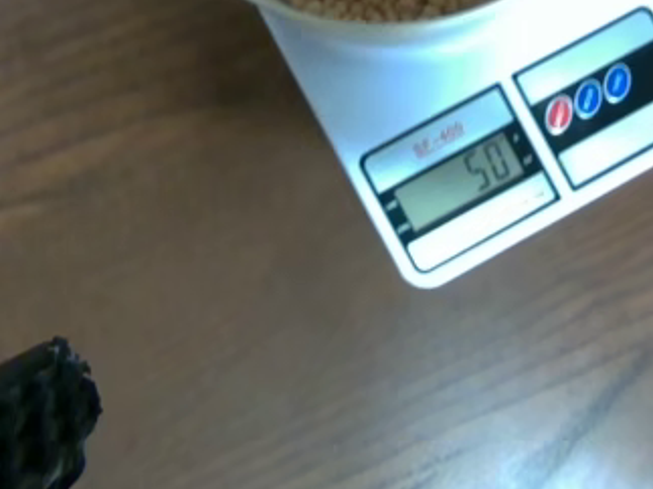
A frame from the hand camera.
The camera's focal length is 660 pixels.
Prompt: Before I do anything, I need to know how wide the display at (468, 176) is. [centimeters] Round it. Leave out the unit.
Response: 2

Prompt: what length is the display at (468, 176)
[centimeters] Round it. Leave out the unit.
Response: 5

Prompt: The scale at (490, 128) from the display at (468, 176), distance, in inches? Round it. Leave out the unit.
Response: 1

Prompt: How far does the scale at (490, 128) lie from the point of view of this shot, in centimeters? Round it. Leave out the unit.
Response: 27

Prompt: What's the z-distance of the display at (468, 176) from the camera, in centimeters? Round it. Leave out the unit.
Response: 27

